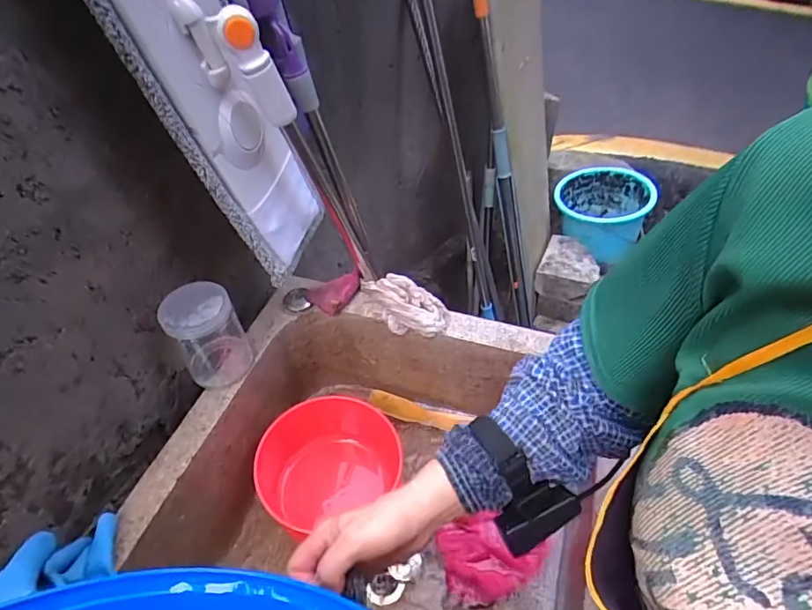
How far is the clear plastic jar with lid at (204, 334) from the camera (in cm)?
64.8
